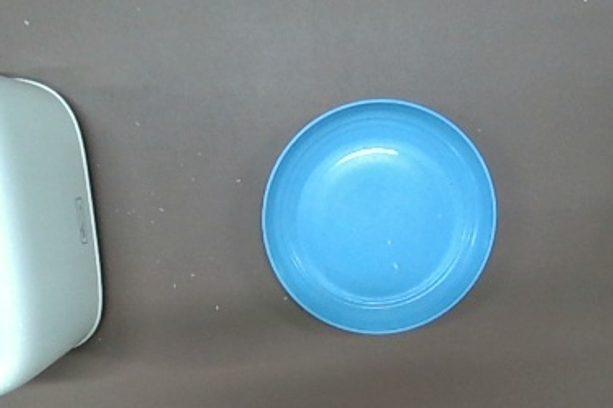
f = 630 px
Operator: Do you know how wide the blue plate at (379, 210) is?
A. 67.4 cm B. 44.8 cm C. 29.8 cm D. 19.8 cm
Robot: D
